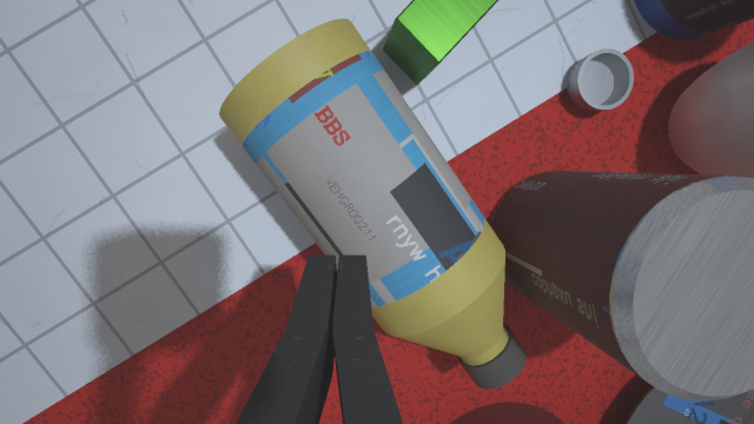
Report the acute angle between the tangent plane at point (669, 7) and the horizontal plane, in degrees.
89 degrees
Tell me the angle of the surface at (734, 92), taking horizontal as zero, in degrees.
85 degrees
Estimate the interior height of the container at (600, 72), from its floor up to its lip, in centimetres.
1.1 centimeters
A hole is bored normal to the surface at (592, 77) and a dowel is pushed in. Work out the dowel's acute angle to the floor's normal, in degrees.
0 degrees
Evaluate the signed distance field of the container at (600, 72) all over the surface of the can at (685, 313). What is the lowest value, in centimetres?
3.4 centimeters
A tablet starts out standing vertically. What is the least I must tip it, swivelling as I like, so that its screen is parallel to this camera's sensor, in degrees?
81 degrees
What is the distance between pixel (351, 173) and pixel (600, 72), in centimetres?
16.2 centimeters
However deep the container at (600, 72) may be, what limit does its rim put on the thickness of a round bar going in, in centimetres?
2.6 centimeters
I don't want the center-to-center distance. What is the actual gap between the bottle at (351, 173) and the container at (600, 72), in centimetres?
8.5 centimeters
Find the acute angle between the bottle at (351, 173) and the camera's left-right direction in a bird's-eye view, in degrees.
54 degrees
